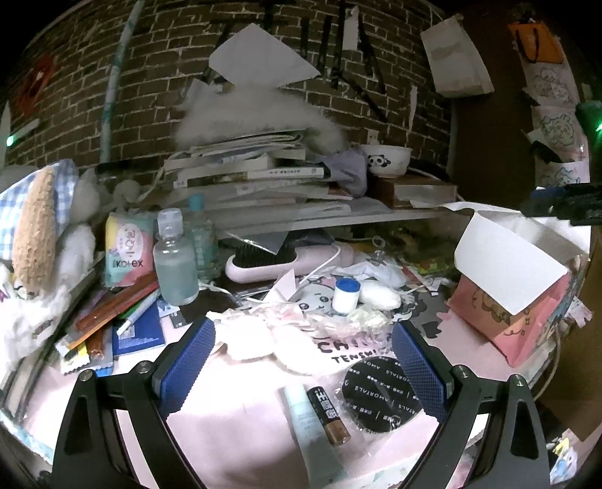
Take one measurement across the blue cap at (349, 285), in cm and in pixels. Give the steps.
Physical size ≈ 2.8 cm
Endpoints: (335, 285), (360, 285)
Size in the image = 360 − 335 = 25 px
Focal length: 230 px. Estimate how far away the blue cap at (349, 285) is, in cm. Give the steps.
Distance = focal length × physical size ÷ size in the image = 230 × 2.8 ÷ 25 = 25.8 cm
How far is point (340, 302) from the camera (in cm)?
24.5
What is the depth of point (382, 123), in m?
0.622
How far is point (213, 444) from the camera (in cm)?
10.6
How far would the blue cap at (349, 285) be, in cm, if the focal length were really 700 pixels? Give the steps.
Distance = focal length × physical size ÷ size in the image = 700 × 2.8 ÷ 25 = 78.4 cm
